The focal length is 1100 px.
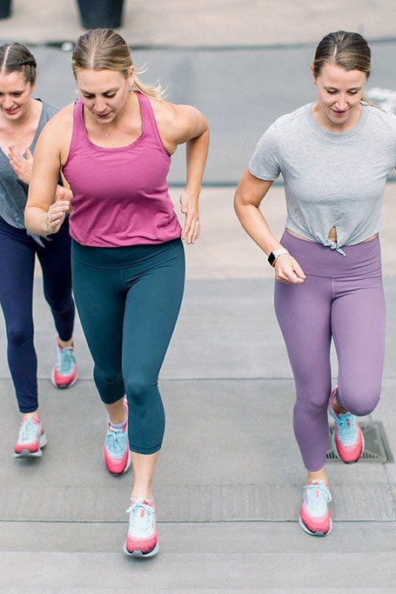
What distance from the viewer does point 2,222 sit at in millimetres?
4079

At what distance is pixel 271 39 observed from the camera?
11.5 m

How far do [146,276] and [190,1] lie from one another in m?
10.1

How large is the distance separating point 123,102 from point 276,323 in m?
2.26

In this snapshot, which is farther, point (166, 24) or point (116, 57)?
point (166, 24)

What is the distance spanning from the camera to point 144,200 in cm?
355

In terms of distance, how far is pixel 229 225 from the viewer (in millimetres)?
7217

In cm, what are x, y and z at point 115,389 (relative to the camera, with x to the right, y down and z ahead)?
(-30, 34, 402)

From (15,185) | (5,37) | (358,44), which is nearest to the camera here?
(358,44)

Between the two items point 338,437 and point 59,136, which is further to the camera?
point 338,437

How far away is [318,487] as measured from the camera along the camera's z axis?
3.84m

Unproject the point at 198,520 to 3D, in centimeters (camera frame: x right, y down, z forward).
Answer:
(0, 78, 388)

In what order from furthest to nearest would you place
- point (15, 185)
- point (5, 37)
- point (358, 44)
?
point (5, 37) > point (15, 185) > point (358, 44)

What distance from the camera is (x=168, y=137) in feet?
11.8

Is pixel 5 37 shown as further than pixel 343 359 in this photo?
Yes

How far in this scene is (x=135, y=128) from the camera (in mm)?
3528

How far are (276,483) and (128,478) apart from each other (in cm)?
55

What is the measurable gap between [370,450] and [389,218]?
3.22m

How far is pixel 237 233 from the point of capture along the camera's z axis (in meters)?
7.10

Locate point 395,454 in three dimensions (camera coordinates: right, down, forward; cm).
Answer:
(75, 60, 423)

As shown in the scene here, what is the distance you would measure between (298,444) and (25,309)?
3.74 ft

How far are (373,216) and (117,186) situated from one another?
0.84 m

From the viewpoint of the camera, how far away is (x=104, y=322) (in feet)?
12.3
